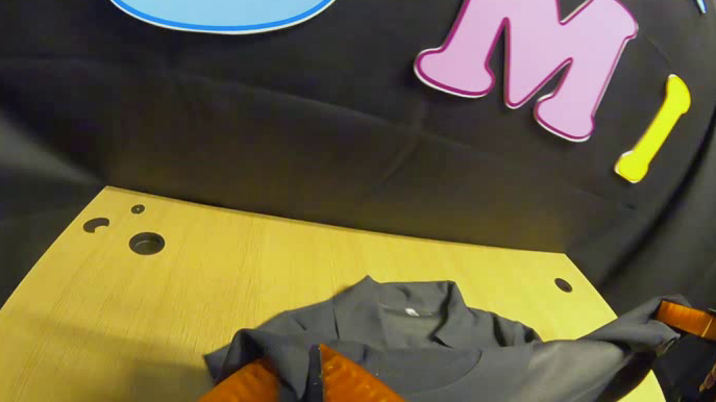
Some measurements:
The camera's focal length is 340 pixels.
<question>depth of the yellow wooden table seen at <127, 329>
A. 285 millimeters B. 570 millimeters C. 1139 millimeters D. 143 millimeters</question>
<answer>A. 285 millimeters</answer>
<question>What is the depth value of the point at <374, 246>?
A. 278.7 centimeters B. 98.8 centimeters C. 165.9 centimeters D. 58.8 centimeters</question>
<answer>D. 58.8 centimeters</answer>
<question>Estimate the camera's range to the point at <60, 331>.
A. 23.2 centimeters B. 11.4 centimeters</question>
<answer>A. 23.2 centimeters</answer>
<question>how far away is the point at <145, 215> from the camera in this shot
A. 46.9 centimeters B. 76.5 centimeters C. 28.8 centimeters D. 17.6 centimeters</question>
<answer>A. 46.9 centimeters</answer>
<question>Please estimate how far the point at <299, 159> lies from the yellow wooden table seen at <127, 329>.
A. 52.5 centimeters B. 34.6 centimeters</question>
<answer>B. 34.6 centimeters</answer>
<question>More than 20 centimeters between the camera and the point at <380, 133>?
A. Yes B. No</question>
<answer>A. Yes</answer>
